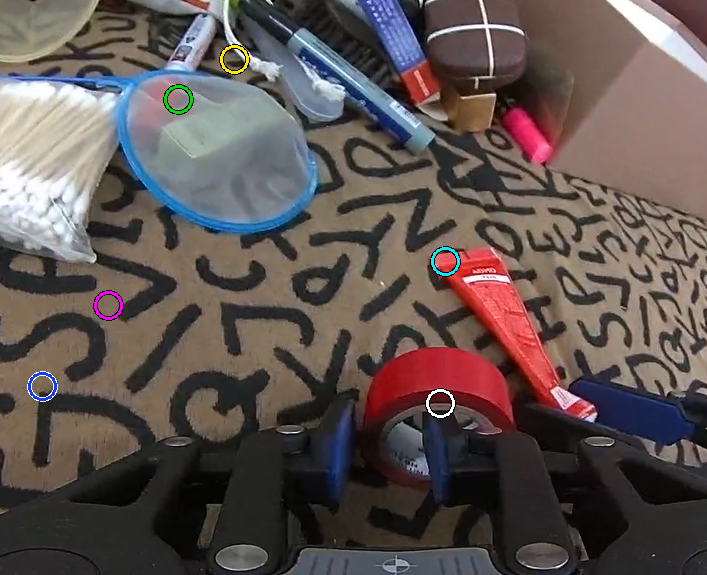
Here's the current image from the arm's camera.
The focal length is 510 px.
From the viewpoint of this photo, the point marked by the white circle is 129 mm away.
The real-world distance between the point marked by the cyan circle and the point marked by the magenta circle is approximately 142 mm.
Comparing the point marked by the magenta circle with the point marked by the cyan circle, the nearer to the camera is the point marked by the magenta circle.
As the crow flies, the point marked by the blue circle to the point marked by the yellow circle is 216 mm.
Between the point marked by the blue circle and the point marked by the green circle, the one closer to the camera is the point marked by the blue circle.
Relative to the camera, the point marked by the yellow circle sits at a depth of 274 mm.
